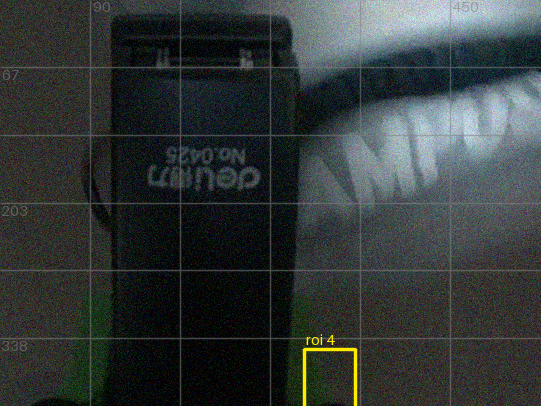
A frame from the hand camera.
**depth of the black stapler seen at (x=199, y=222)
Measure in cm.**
10.5 cm

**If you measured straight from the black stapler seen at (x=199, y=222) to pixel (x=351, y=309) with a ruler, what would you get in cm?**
23.9 cm

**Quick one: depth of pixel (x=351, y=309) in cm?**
33.5 cm

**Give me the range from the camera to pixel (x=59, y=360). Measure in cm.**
35.0 cm

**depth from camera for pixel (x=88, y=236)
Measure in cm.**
34.6 cm

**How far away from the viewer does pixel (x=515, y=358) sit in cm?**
33.0 cm

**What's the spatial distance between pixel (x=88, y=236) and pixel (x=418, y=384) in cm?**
17.1 cm

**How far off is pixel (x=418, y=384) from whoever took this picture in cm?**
33.4 cm

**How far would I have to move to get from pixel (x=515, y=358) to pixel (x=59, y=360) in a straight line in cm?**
21.8 cm

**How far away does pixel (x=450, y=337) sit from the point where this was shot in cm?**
33.2 cm

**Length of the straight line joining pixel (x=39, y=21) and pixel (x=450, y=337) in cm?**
25.0 cm

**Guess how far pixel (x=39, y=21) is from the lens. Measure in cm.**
34.6 cm

